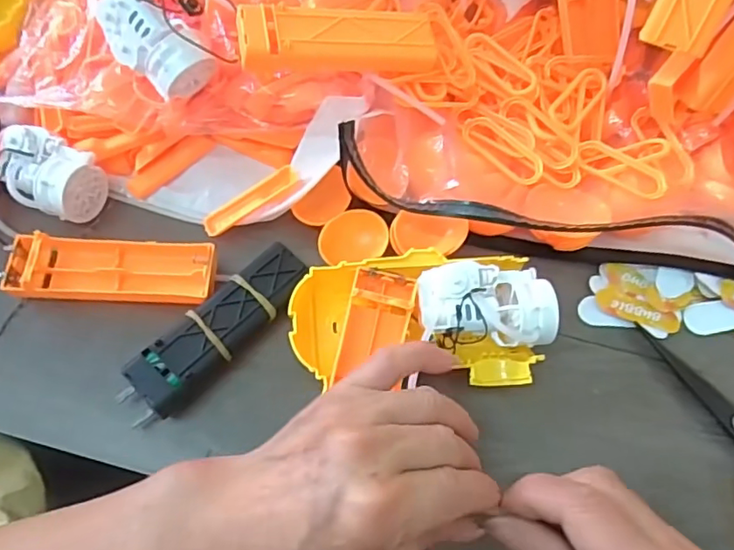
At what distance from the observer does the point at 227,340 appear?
294 mm

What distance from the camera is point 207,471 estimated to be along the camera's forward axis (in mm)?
223

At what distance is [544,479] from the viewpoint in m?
0.226

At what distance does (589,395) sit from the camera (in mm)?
318

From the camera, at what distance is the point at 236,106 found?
331 mm

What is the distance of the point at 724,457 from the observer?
304mm

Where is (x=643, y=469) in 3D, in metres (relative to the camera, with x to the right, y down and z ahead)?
(0.151, 0.106, 0.306)

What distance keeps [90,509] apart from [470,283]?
200 mm

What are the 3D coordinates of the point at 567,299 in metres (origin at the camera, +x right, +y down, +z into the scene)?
(0.122, 0.014, 0.339)

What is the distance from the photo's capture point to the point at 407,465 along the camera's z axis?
202mm

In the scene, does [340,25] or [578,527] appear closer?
[578,527]

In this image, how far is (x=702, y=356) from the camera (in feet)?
1.075

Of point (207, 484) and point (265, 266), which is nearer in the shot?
point (207, 484)

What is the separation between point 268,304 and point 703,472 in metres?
0.253

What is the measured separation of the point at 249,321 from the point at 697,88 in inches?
11.17

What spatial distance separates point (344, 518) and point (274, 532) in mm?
30

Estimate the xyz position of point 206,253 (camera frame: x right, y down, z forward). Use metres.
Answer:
(-0.091, -0.012, 0.312)

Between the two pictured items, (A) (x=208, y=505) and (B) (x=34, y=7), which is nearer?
(A) (x=208, y=505)

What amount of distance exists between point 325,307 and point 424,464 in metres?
0.131

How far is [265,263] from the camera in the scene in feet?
1.028

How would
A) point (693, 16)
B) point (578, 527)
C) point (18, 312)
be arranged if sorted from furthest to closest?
point (18, 312)
point (693, 16)
point (578, 527)

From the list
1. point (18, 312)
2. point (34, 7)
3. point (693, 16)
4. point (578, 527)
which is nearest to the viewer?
point (578, 527)

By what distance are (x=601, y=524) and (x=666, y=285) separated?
0.616 ft
